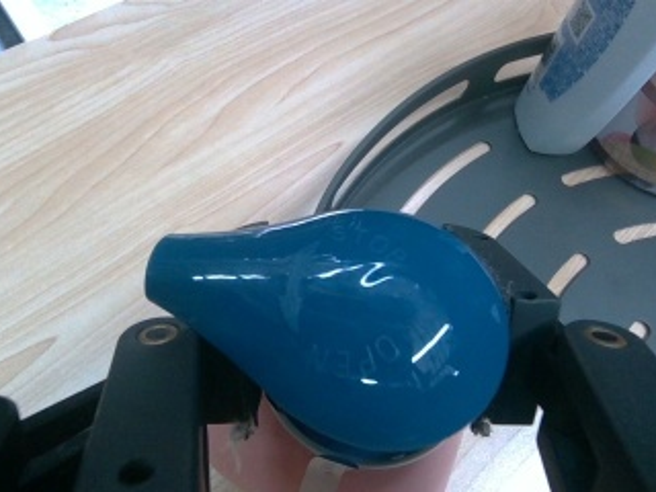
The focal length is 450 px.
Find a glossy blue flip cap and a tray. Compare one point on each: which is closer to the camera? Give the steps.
Glossy blue flip cap: pixel (345, 302), depth ≈ 6.9 cm
Tray: pixel (638, 255), depth ≈ 22.7 cm
Compare the depths: 6.9 < 22.7
Answer: glossy blue flip cap
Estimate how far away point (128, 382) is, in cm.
6.3
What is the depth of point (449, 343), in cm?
6.8
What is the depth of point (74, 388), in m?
0.193
